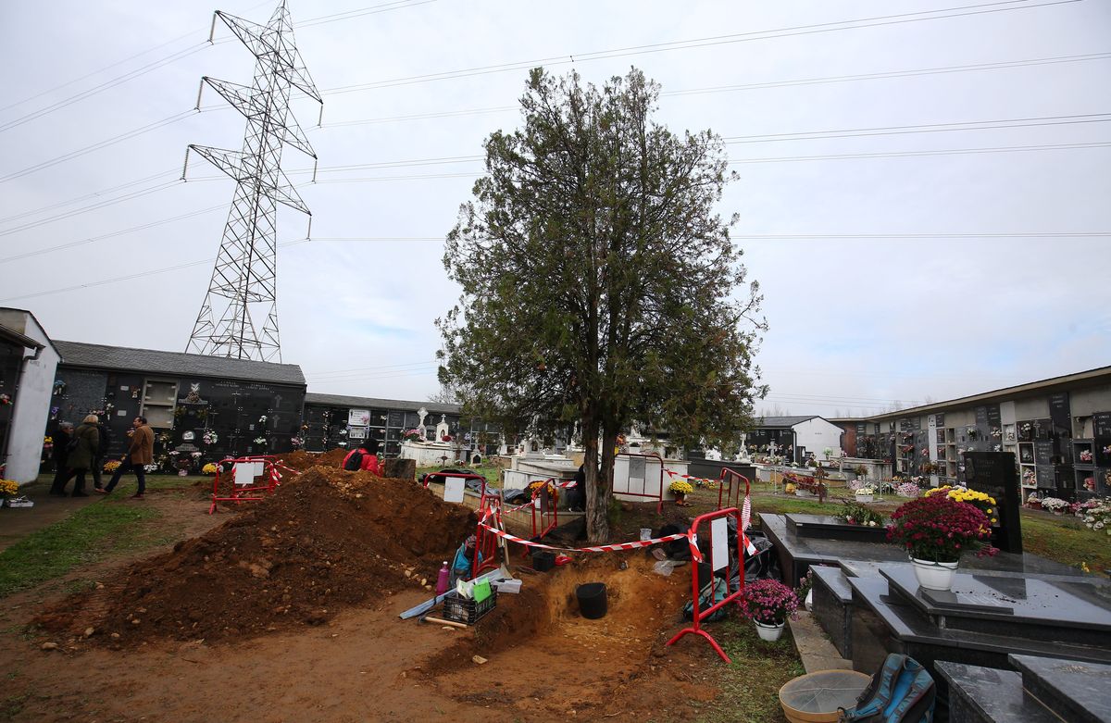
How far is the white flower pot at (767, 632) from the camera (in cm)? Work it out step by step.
Edge pixels: (755, 628), (784, 629)
Physical size: about 31.0 cm
Size in the image = sqrt((784 - 755)^2 + (629 - 628)^2) = 29 px
Focal length: about 530 px
Distance from the camera = focal length * physical size / size in the image = 530 * 31.0 / 29 = 566.6 cm
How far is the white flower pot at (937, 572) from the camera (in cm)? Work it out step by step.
Edge pixels: (911, 563), (957, 567)
Physical size: about 35.7 cm
Size in the image = sqrt((957 - 911)^2 + (567 - 563)^2) = 46 px
Distance from the camera = focal length * physical size / size in the image = 530 * 35.7 / 46 = 411.3 cm
